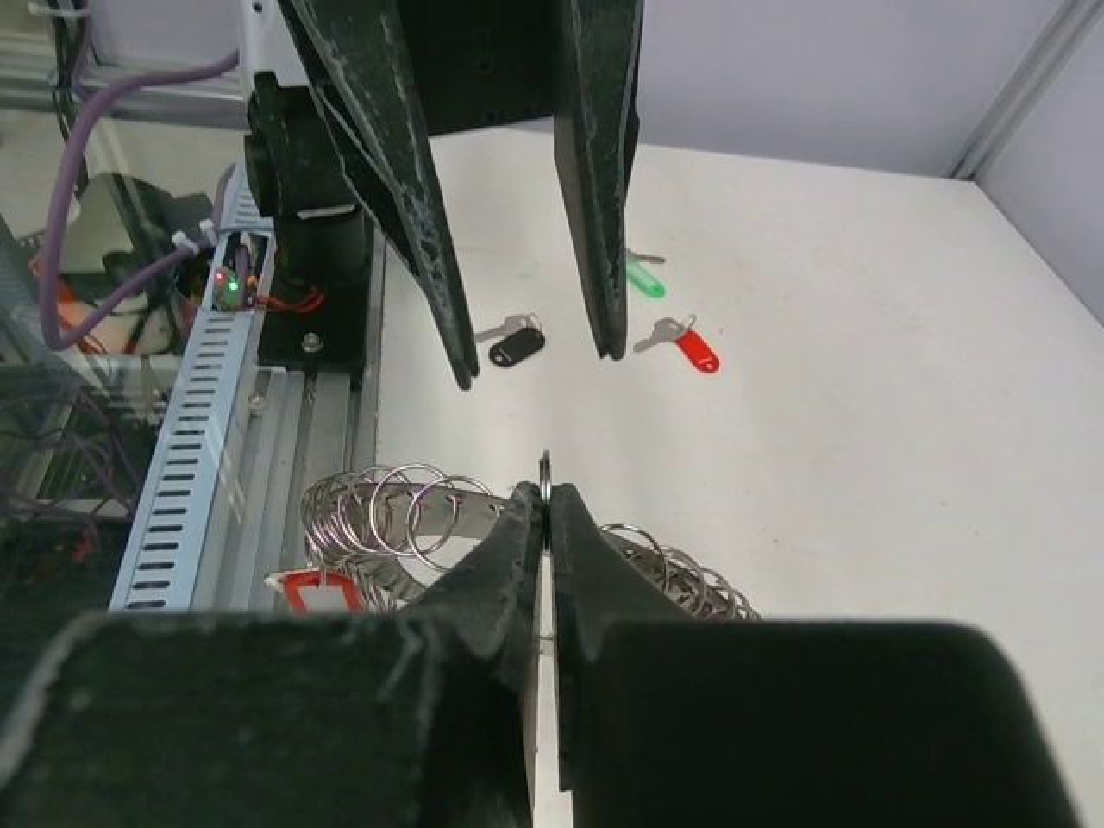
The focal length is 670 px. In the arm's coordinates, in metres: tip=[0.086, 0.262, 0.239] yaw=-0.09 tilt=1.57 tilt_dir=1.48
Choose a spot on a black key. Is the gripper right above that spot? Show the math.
Black key: pixel (520, 345)
Going straight down, the gripper lands at: (472, 751)
Offset right in the image ≈ 0.012 m
Offset up in the image ≈ 0.276 m
Image right, in the arm's axes = (cos(yaw), sin(yaw)) = (cos(-0.09), sin(-0.09)) = (0.996, -0.090)
Image up, in the arm's axes = (-sin(yaw), cos(yaw)) = (0.090, 0.996)
Move = offset right · image right + offset up · image up = 0.012 · (0.996, -0.090) + 0.276 · (0.090, 0.996) = (0.037, 0.274) m
Target = tip + move = (0.086, 0.262) + (0.037, 0.274) = (0.123, 0.536) m
Distance to move = √(0.037² + 0.274²) = 0.276 m
Lined up (within 0.02 m)? 0.276 ≥ 0.02, so no
